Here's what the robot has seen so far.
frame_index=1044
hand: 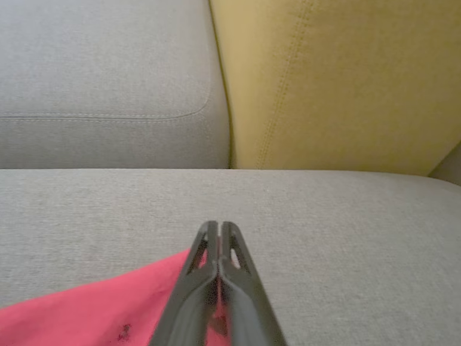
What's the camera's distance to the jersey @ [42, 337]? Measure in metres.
0.126 metres.
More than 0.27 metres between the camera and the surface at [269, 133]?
Yes.
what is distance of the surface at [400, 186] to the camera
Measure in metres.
0.337 metres.
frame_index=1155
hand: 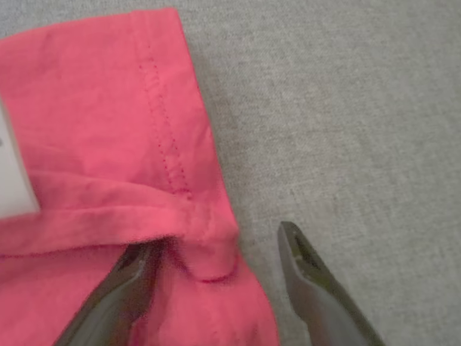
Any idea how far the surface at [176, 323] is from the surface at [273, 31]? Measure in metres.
0.126 metres.
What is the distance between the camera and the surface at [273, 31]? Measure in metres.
0.139 metres.
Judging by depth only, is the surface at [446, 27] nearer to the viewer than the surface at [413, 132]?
No.
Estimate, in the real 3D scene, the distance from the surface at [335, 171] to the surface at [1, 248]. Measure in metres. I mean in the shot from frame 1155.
0.114 metres.
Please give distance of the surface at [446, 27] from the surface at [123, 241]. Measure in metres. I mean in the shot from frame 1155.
0.179 metres.
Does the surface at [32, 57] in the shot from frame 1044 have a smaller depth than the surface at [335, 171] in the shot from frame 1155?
No.
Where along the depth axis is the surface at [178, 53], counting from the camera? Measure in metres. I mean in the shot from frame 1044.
0.512 metres.
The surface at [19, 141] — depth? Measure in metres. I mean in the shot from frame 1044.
0.369 metres.
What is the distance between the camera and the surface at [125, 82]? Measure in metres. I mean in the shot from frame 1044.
0.425 metres.
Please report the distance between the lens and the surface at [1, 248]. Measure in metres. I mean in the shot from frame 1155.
0.079 metres.
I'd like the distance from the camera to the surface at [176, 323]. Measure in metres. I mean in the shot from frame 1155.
0.083 metres.
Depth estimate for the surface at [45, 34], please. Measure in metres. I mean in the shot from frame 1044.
0.453 metres.
